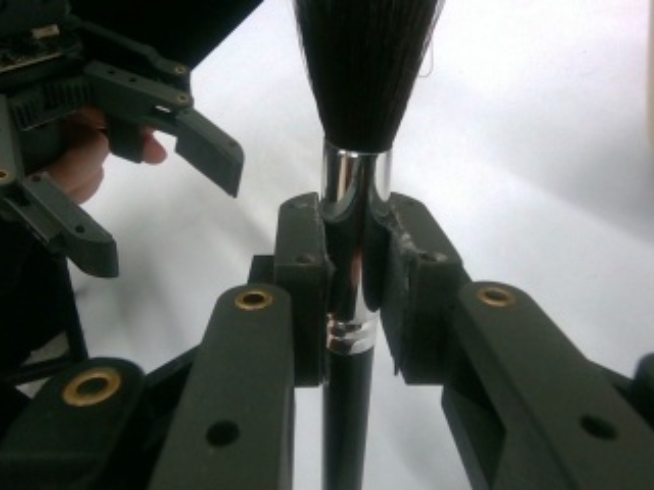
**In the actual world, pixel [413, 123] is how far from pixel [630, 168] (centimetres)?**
Approximately 11.6 cm.

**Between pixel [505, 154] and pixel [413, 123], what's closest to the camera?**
Pixel [505, 154] sits closer.

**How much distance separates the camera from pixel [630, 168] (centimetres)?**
Its depth is about 18.7 cm.

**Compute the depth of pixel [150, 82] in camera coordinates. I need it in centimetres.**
That's 20.0 cm.

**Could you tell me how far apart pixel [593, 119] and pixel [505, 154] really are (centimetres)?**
roughly 4.0 cm

